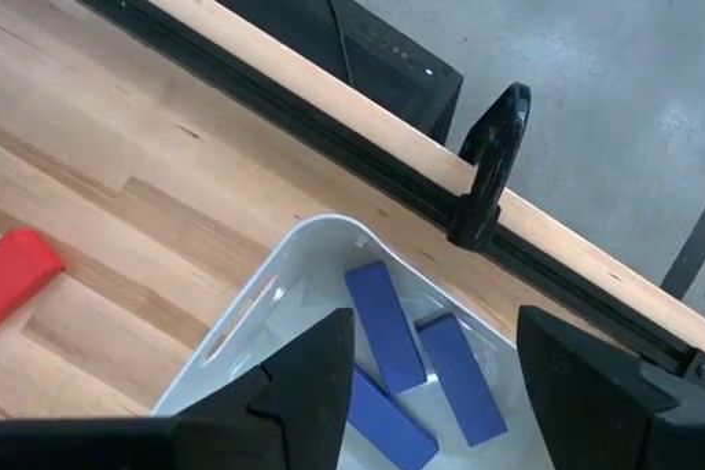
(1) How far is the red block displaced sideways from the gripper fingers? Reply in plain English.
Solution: My estimate is 22.6 centimeters to the left.
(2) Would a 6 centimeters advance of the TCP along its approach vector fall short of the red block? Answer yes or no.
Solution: yes
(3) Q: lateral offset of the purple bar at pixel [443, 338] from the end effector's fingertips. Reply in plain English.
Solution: 1.6 centimeters to the right, more or less.
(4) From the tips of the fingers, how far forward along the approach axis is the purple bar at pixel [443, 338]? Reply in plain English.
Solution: 13.5 centimeters along the approach axis.
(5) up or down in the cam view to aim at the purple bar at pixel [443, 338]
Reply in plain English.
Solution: Shift down, then it points at the purple bar at pixel [443, 338].
